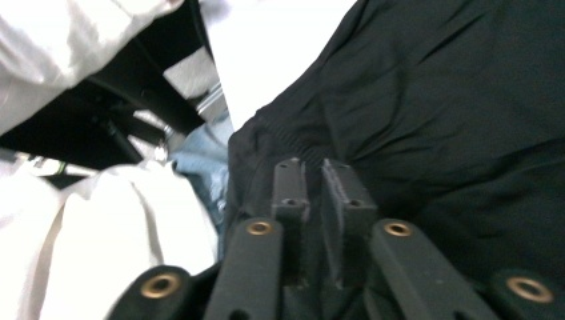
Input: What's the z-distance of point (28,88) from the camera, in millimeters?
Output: 308
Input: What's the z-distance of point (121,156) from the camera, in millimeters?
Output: 1338
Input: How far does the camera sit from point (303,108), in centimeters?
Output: 16.9
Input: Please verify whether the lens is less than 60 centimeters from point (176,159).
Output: yes
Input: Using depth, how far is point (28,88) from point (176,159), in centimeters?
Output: 16.8
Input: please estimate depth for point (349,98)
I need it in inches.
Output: 6.1
